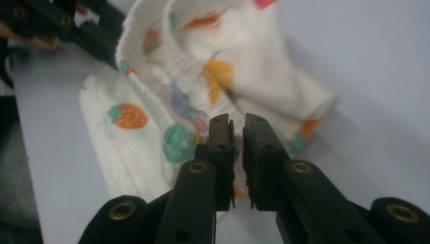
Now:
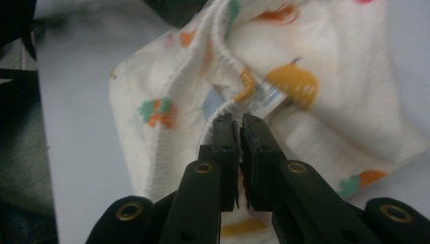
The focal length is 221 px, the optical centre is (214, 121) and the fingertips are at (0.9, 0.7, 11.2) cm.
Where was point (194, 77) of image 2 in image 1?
[155, 79]
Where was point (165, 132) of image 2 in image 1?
[133, 131]
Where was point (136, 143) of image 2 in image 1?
[106, 142]
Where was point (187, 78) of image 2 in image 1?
[150, 81]
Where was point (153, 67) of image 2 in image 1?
[119, 77]
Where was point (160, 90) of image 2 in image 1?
[126, 95]
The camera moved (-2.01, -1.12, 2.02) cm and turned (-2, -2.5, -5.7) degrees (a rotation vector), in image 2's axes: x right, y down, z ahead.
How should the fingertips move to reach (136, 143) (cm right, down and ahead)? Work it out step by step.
Same point in image 1: (106, 142)
Lens distortion: small
Corrected for the turn = (106, 142) rotated by (2, 2.5, 5.7) degrees = (117, 124)
Disparity in x = 117 - 136 = -19 px
Pixels from centre = 117 - 214 = -97 px
Depth = (focal length · move right - pixels from centre · move ahead) / disparity = (221 · (-2.01) - (-97) · 2.02) / (-19) = (-444.21 - (-195.94)) / (-19) = -248.27 / (-19) = 13.1 cm
Right of the camera = (x - centre x) · depth / focal length = (136 - 214) · 13.1 / 221 = -4.6 cm
Down from the camera = (y - centre y) · depth / focal length = (143 - 121) · 13.1 / 221 = 1.3 cm
Offset = (right, down, depth) - fingertips = (-4.6, 1.3, 13.1) - (0.9, 0.7, 11.2) = (-5.5, 0.6, 1.9) cm
Between the fingers? no
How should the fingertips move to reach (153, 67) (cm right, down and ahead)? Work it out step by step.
Same point in image 1: (119, 77)
Lens distortion: small
Corrected for the turn = (119, 77) rotated by (2, 2.5, 5.7) degrees = (135, 61)
Disparity in x = 135 - 153 = -18 px
Pixels from centre = 135 - 214 = -79 px
Depth = (focal length · move right - pixels from centre · move ahead) / disparity = (221 · (-2.01) - (-79) · 2.02) / (-18) = (-444.21 - (-159.58)) / (-18) = -284.63 / (-18) = 15.8 cm
Right of the camera = (x - centre x) · depth / focal length = (153 - 214) · 15.8 / 221 = -4.4 cm
Down from the camera = (y - centre y) · depth / focal length = (67 - 121) · 15.8 / 221 = -3.9 cm
Offset = (right, down, depth) - fingertips = (-4.4, -3.9, 15.8) - (0.9, 0.7, 11.2) = (-5.3, -4.6, 4.6) cm
Between the fingers? no
